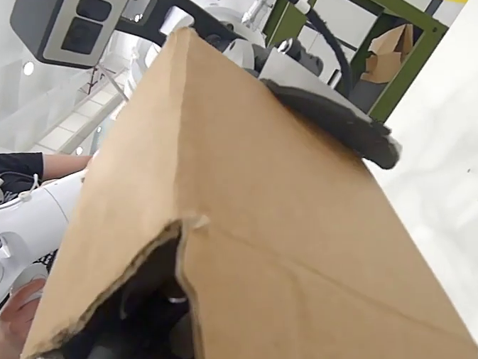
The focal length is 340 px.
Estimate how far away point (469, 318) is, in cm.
28.8
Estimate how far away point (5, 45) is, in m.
4.051
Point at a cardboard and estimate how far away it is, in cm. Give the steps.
Position in the image: (389, 49)
Edge pixels: (381, 83), (396, 27)
Size in pixels = √((396 - 381)² + (83 - 27)²) = 58 px
Actual size ≈ 15.3 cm
Depth = focal length · actual size / size in pixels = 340 · 15.3 / 58 = 89.7 cm
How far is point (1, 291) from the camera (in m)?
0.422
